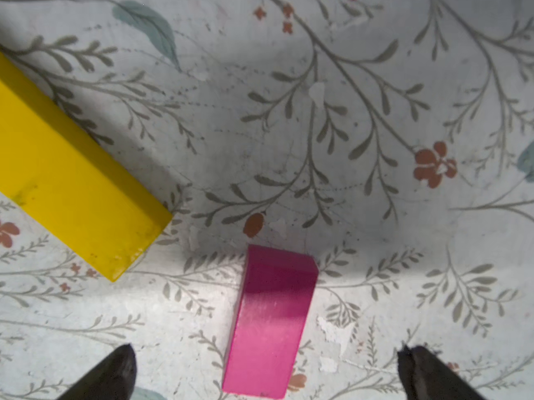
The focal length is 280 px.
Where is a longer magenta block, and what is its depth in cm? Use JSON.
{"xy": [279, 280], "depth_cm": 11.0}
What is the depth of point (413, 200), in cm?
12.1
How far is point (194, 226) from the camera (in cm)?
11.6
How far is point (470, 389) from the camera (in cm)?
7.2
